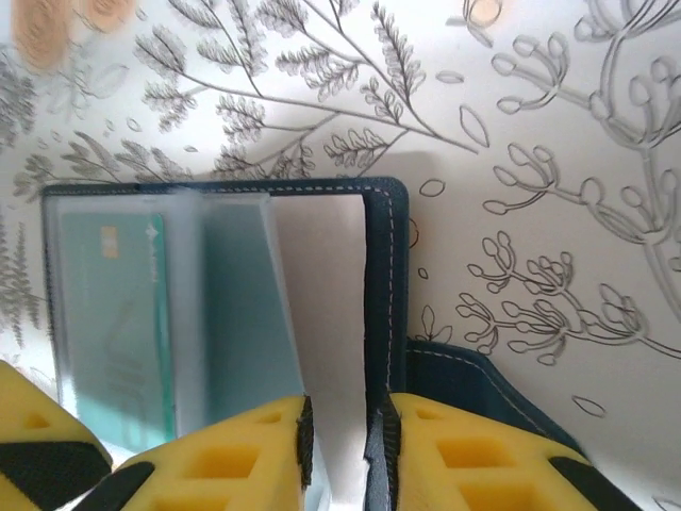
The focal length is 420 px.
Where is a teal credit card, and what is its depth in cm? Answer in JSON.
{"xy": [112, 252], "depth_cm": 14.1}
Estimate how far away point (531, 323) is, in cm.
9.7
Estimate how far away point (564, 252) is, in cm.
9.2
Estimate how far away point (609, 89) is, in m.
0.085
